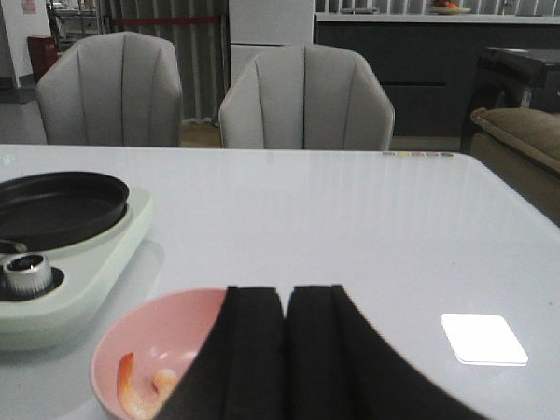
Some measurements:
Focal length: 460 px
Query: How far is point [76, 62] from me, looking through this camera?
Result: 1550 millimeters
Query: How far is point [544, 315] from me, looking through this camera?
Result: 451 millimeters
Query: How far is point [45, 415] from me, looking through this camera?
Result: 336 millimeters
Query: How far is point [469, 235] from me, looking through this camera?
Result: 600 millimeters
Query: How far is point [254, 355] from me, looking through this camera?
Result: 87 millimeters
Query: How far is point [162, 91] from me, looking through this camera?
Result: 1509 millimeters
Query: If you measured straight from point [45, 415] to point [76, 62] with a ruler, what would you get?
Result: 1473 millimeters
